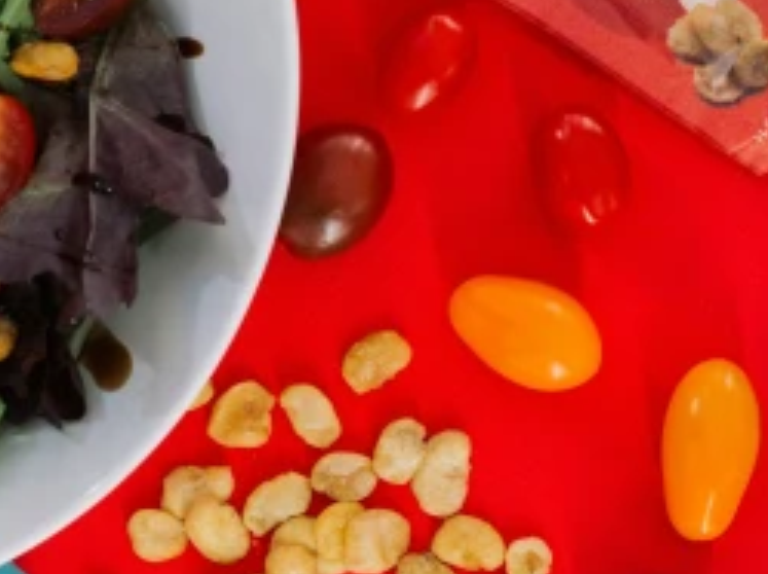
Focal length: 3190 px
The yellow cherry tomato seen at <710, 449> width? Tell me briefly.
roughly 1.8 centimeters
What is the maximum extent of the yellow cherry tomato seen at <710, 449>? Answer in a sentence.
That's around 3.5 centimeters.
